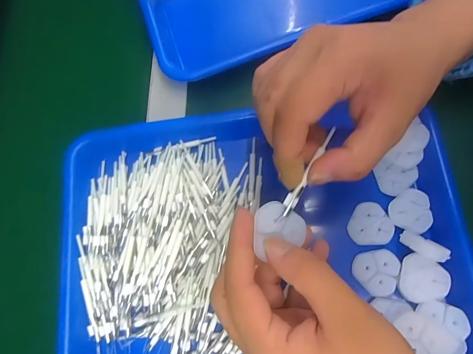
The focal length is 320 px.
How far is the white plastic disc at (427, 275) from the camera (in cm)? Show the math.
Edges: (398, 279), (451, 279)
True size: about 4.1 cm
Apparent size = 451 - 398 = 53 px
Depth = focal length * true size / apparent size = 320 * 4.1 / 53 = 24.8 cm
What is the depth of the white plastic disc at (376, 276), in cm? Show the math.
Edges: (351, 268), (400, 268)
True size: about 4.0 cm
Apparent size = 400 - 351 = 49 px
Depth = focal length * true size / apparent size = 320 * 4.0 / 49 = 26.1 cm
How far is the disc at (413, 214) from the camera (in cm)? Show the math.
Edges: (412, 188), (412, 232)
True size: about 3.8 cm
Apparent size = 232 - 188 = 44 px
Depth = focal length * true size / apparent size = 320 * 3.8 / 44 = 27.6 cm
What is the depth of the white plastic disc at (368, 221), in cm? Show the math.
Edges: (347, 226), (394, 226)
True size: about 4.0 cm
Apparent size = 394 - 347 = 47 px
Depth = focal length * true size / apparent size = 320 * 4.0 / 47 = 27.2 cm
